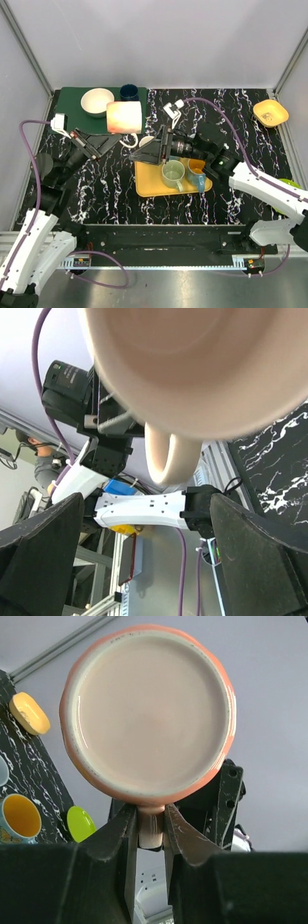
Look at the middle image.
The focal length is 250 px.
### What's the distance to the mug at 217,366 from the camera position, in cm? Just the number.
12.1

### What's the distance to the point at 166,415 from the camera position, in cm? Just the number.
9.6

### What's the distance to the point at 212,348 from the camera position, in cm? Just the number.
12.6

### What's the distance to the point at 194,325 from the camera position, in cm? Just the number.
12.9

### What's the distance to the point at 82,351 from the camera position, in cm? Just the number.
59.0

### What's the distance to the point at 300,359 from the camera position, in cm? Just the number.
9.7

